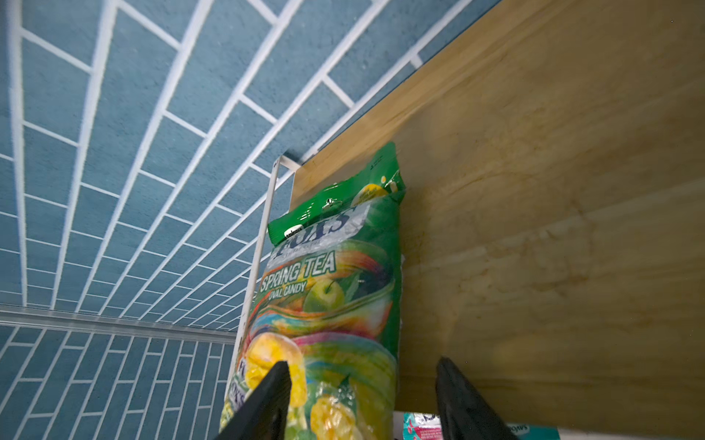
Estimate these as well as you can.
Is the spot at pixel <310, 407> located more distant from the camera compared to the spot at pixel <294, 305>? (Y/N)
N

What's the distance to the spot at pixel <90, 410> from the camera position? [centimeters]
59.0 cm

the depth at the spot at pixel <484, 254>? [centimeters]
11.0 cm

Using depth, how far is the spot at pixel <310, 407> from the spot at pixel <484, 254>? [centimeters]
9.7 cm

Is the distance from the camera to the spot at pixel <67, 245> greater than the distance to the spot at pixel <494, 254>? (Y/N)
Y

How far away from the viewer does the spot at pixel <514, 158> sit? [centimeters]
11.6 cm

